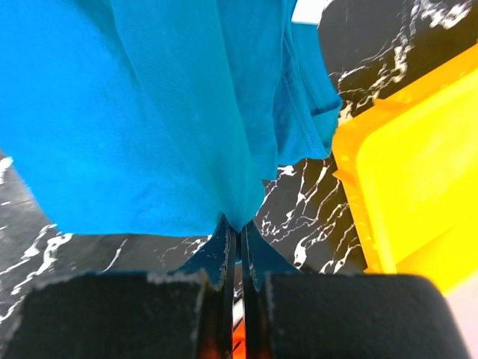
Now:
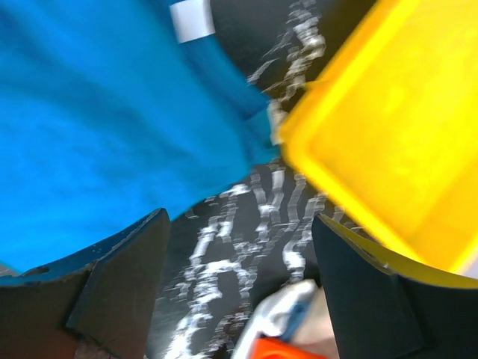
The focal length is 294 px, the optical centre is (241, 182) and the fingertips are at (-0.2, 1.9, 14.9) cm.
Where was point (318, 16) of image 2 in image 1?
[412, 46]
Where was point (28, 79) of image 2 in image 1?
out of view
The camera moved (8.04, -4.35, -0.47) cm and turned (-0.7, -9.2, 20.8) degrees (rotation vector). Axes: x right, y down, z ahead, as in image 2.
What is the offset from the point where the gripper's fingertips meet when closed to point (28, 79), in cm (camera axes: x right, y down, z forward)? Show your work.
Same point in image 1: out of view, so can't triangulate
Depth ≈ 16.5 cm
Right of the camera ≈ -12.2 cm
Down from the camera ≈ -5.9 cm
From the fingertips = (right, down, depth) - fingertips = (-12.2, -5.9, 16.5) - (-0.2, 1.9, 14.9) = (-12.0, -7.8, 1.6) cm
Between the fingers? no
